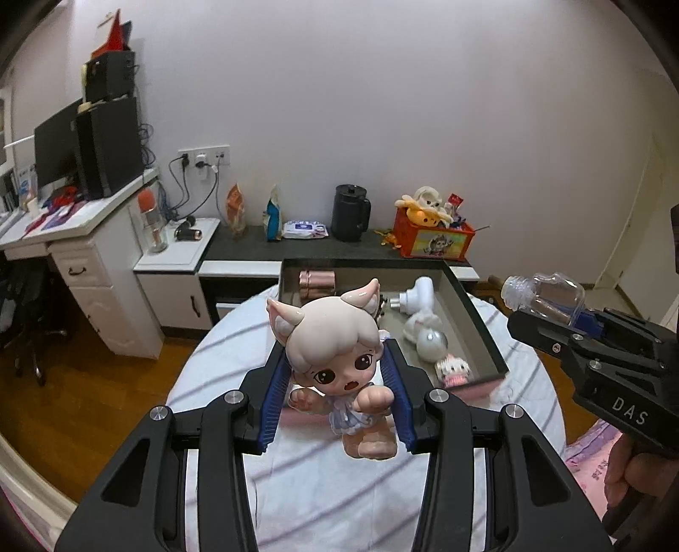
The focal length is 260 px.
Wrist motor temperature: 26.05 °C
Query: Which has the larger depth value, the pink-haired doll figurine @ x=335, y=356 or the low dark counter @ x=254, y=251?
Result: Looks like the low dark counter.
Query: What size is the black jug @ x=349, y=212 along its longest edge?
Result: I'd put the black jug @ x=349, y=212 at 248mm.
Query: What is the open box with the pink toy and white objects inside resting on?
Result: The table with a striped white cover
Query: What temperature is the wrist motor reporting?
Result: 26.05 °C
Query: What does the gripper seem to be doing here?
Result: Moving a doll into or out of a box
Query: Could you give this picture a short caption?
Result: A black gripper holds a small doll with pointed ears above a table in a home room.
